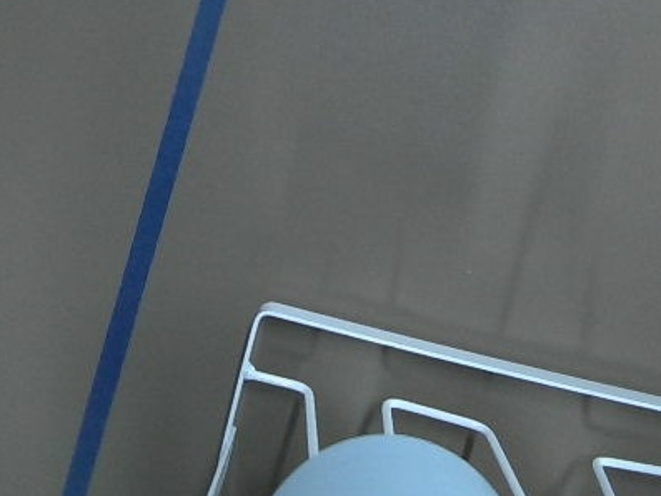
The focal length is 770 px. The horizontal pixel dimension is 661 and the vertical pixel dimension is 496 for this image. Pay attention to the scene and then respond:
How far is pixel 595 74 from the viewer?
11.68 inches

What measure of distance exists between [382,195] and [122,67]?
4.51 inches

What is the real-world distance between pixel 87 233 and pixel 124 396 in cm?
6.9

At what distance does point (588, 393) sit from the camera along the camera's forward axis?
0.32 meters

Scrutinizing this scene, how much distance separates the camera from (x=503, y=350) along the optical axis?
31.4 centimetres

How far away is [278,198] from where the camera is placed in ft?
1.01

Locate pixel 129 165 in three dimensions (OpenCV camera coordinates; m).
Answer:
(-0.081, -0.033, 0.308)

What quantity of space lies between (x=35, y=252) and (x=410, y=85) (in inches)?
6.50

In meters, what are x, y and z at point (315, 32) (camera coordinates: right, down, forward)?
(-0.006, -0.085, 0.297)

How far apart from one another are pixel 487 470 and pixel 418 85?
0.16 metres

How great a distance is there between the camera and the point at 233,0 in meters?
0.30

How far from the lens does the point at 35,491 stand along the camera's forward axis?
0.33m

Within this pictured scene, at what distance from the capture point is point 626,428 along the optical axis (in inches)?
12.52

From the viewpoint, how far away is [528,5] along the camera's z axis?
0.29 metres

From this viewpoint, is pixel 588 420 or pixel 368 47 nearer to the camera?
pixel 368 47

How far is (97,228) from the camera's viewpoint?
1.024ft

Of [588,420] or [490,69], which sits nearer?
[490,69]

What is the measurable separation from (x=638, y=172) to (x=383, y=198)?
10.1 cm

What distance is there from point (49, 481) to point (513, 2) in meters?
0.27

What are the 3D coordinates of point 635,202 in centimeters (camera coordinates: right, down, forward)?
(12.1, -1.8, 30.4)

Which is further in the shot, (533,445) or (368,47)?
(533,445)
